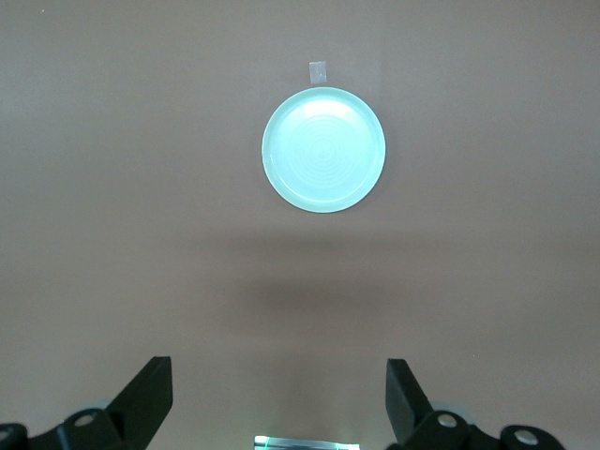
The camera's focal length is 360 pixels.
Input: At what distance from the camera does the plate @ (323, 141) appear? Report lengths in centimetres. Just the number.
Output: 54.7
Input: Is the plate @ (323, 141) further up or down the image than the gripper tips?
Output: up
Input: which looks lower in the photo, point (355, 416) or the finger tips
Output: point (355, 416)
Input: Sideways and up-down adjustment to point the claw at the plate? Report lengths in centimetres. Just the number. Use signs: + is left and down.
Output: (-4.1, -16.0)
